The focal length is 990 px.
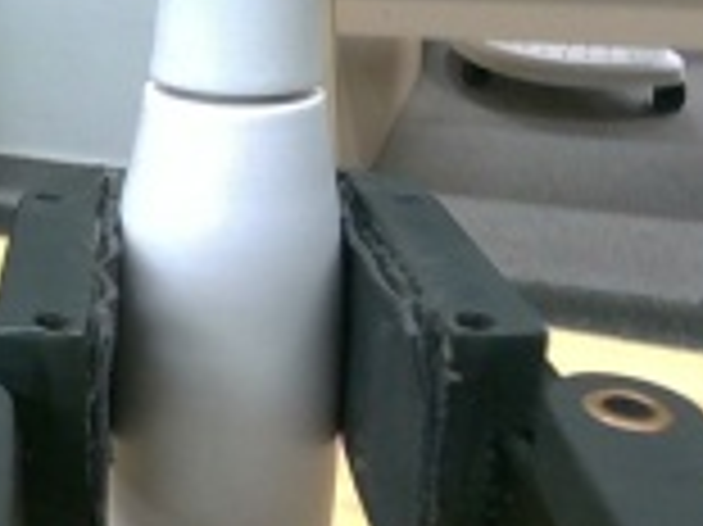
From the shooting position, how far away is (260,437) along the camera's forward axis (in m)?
0.10

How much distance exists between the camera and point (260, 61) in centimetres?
8.8

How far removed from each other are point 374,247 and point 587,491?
0.03 m

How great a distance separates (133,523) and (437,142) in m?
1.66

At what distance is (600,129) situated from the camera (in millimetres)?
1752

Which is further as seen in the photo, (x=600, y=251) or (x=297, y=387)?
(x=600, y=251)

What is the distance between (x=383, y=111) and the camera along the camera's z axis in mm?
1703

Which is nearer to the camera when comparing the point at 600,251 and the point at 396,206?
the point at 396,206

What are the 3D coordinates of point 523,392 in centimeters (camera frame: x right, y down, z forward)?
(1.2, 1.0, 8.0)

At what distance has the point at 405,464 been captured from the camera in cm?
8.5

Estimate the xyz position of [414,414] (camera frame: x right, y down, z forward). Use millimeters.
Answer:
(5, 12, 82)

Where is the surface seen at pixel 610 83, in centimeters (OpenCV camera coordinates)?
(41.7, -30.1, 174.8)

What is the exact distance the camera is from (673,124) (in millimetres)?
1751

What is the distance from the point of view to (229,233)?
3.55 inches

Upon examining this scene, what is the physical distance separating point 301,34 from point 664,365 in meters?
0.33

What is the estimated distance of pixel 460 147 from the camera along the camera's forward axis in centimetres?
172.2

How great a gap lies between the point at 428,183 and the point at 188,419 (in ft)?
5.06

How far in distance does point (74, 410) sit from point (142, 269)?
2.1 centimetres

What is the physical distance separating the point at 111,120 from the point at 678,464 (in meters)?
1.53

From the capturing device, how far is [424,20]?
133.9cm
